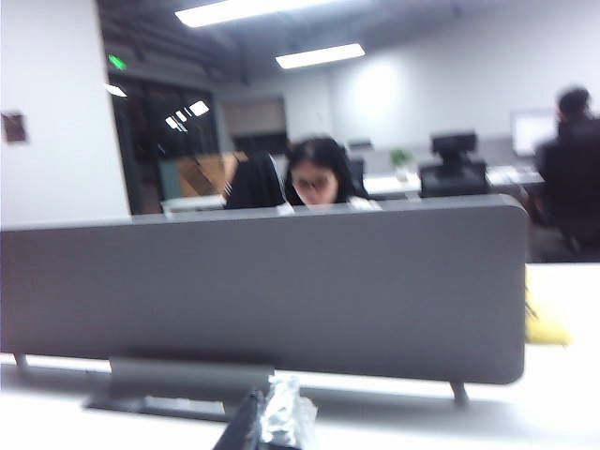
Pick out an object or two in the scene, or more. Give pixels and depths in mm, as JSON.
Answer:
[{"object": "divider panel", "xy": [262, 282], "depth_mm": 745}]

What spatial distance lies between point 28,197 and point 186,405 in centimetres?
218.0

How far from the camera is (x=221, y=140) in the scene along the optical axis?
5.525 metres

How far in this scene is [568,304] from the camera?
3.259 ft

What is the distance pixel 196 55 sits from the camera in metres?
5.079

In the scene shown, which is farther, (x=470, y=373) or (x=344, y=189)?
(x=344, y=189)

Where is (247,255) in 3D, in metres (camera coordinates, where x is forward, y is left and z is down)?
(0.738, 0.101, 0.055)

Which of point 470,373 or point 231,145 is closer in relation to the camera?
point 470,373

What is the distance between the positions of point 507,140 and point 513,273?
147.18 inches

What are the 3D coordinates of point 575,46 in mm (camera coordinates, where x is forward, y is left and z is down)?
(3796, -2401, -1579)

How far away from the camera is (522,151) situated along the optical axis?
3.506 m

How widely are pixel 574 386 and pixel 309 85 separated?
15.195 ft

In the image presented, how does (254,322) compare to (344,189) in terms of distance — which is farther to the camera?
(344,189)

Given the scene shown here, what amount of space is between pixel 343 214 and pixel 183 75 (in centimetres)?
493.0

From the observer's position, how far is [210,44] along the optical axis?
5.172 m

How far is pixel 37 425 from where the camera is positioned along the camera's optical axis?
2.443 feet

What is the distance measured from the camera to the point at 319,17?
184.74 inches

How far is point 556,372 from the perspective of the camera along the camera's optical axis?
746 millimetres
